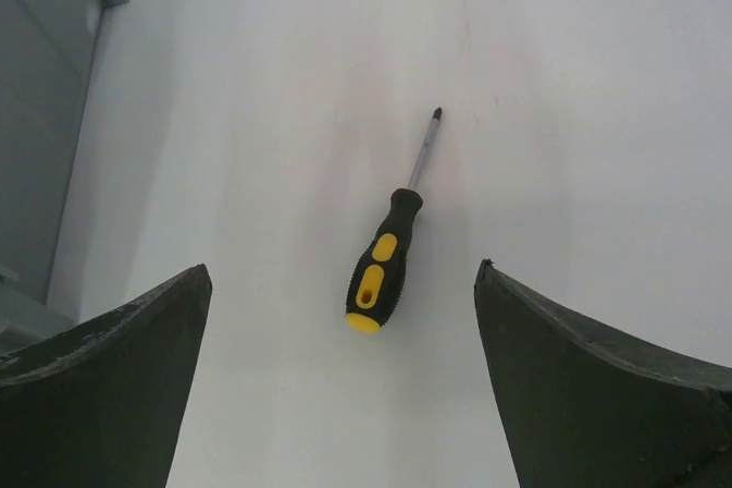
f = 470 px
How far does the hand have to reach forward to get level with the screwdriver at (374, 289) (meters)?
Approx. 0.04m.

